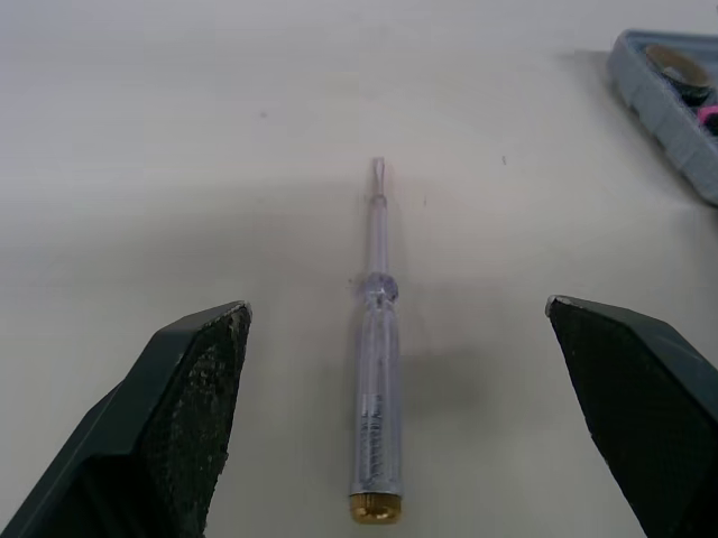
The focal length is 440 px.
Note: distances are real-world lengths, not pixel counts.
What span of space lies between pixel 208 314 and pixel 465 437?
0.250 ft

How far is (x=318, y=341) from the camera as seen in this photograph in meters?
0.130

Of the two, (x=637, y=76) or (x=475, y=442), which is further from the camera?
(x=637, y=76)

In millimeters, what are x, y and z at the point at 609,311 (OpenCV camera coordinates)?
(47, 7, 83)

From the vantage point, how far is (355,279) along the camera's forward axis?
5.69 inches

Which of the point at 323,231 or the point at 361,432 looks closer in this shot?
the point at 361,432

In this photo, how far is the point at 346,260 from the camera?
0.488 feet

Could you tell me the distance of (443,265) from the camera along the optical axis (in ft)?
0.504

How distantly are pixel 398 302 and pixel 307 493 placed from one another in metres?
0.062

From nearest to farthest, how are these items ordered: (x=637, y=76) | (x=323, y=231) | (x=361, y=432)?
(x=361, y=432) → (x=323, y=231) → (x=637, y=76)

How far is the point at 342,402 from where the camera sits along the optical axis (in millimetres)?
120

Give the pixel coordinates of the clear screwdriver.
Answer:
(378, 382)

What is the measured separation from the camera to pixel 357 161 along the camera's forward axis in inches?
6.98

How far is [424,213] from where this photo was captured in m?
0.167

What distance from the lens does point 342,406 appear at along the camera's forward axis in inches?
4.73

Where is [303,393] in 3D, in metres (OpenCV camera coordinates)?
(-0.016, 0.033, 0.120)

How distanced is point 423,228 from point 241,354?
8.9 centimetres

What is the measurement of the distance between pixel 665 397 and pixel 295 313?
0.096m
